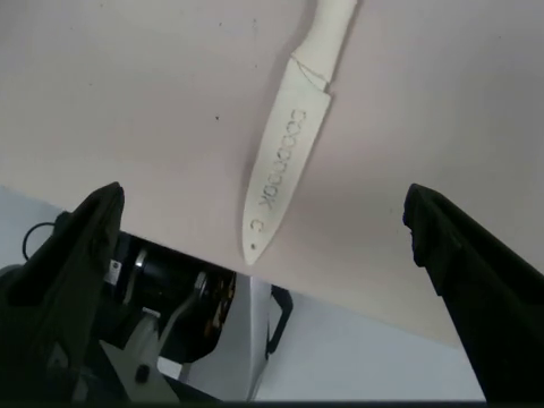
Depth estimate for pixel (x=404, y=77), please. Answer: 18.2 cm
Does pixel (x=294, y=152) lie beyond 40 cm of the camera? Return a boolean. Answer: false
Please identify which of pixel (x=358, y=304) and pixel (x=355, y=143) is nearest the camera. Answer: pixel (x=355, y=143)
